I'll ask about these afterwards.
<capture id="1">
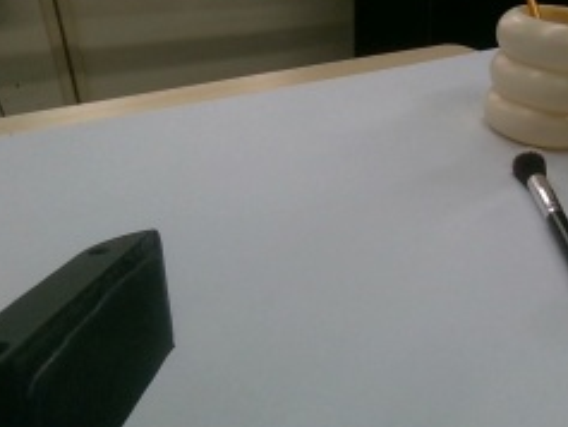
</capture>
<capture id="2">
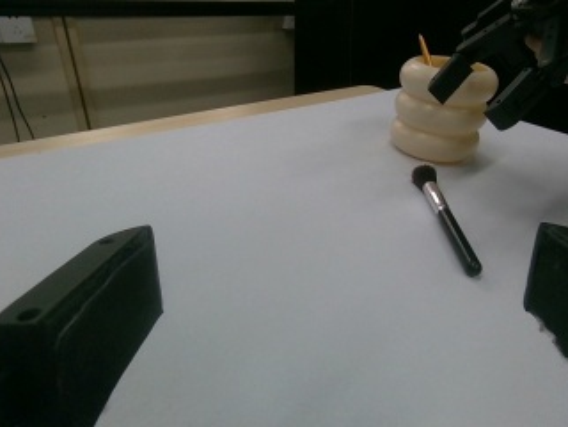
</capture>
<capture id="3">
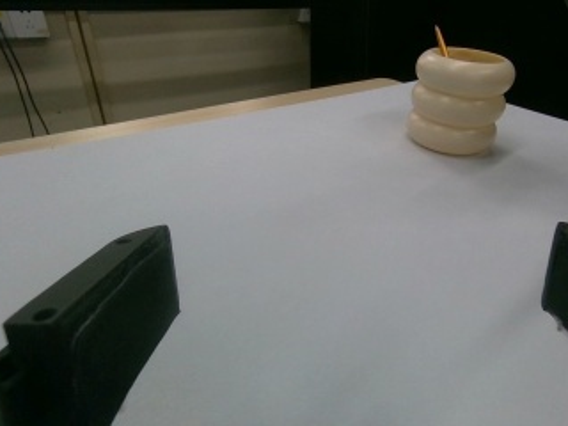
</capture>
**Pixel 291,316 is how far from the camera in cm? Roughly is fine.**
22 centimetres

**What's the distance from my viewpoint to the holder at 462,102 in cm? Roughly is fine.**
38 centimetres

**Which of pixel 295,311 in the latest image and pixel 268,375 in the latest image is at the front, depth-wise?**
pixel 268,375 in the latest image

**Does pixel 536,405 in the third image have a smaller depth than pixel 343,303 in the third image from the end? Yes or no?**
yes

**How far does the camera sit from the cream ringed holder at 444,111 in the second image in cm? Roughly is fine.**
39 centimetres

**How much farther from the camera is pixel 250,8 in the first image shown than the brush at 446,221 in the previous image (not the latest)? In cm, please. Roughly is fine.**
135 centimetres

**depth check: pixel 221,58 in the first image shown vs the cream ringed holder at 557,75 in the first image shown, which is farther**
pixel 221,58 in the first image shown

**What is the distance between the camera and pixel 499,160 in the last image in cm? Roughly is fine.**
41 centimetres

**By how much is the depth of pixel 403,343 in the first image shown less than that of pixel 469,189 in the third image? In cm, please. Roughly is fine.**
12 centimetres

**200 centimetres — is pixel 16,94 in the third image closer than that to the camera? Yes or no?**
yes

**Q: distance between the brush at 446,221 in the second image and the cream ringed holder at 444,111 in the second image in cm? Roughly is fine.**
14 centimetres

